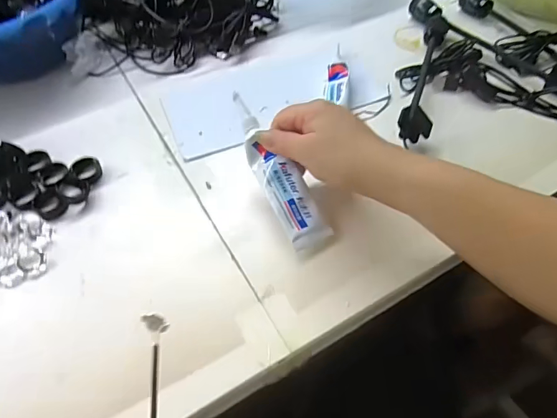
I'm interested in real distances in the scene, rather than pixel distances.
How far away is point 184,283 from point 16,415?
13.8cm

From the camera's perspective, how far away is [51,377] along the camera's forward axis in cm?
28.7

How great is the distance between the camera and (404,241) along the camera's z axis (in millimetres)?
341

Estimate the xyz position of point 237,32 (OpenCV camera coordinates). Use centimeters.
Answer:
(-5.1, -21.8, 50.9)

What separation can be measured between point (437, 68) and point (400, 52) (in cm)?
5.7

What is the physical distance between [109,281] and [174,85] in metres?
0.259

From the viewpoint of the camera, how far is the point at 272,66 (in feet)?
1.649

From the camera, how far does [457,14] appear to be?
0.569 metres

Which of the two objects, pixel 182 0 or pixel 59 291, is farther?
pixel 182 0

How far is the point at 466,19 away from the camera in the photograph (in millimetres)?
559

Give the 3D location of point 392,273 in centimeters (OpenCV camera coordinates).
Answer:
(9.1, 5.2, 33.0)

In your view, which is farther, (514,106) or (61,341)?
(514,106)

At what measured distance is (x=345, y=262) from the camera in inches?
13.30

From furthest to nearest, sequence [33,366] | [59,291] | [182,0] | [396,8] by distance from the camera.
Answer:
[396,8], [182,0], [59,291], [33,366]

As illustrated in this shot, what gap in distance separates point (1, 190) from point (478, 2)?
608 millimetres

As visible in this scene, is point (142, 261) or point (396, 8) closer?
point (142, 261)

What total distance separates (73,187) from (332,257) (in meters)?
0.249

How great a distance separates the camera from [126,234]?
366 mm

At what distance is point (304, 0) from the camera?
583 mm

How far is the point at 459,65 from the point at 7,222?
48.6cm

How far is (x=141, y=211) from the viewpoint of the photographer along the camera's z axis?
1.251ft

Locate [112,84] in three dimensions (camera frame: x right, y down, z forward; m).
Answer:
(-0.201, -0.151, 0.499)

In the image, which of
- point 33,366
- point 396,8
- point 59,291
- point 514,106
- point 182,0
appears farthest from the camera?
point 396,8
